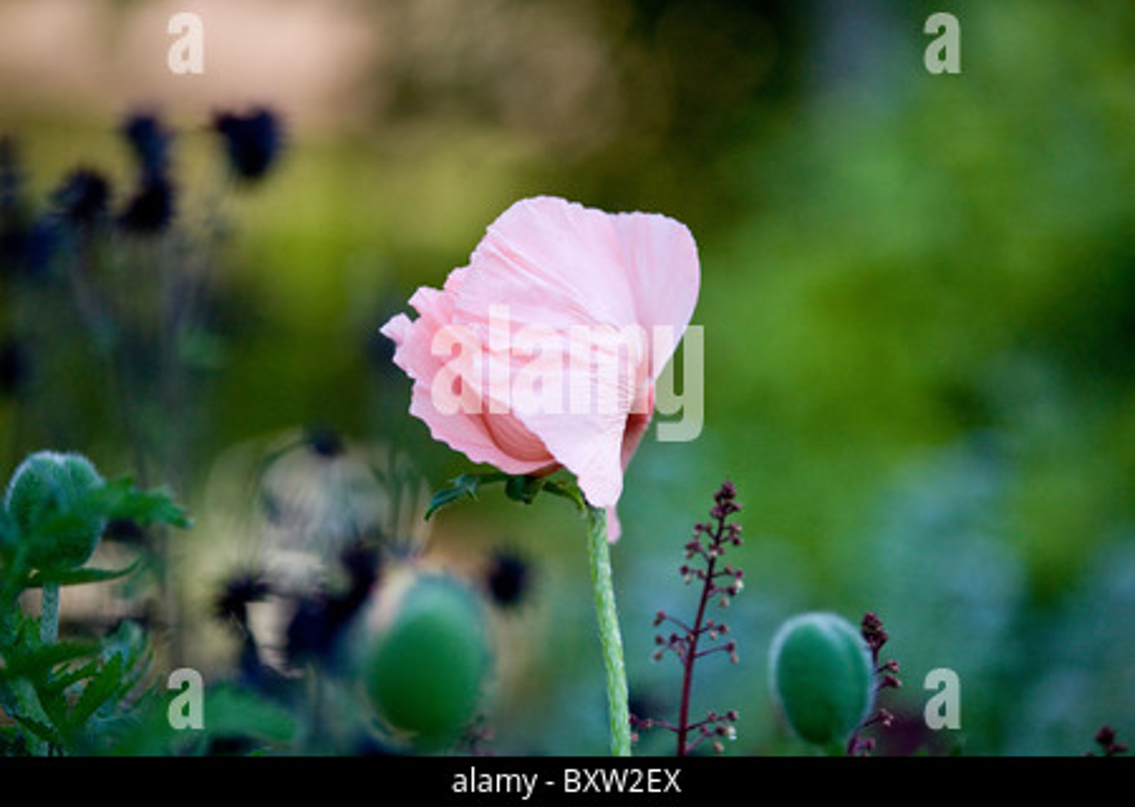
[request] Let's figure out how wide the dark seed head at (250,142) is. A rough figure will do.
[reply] Somewhere near 0.03 m.
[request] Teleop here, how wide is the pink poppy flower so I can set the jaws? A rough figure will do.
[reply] Best guess: 0.08 m.
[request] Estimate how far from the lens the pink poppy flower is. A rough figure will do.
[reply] It's roughly 0.54 m from the lens.
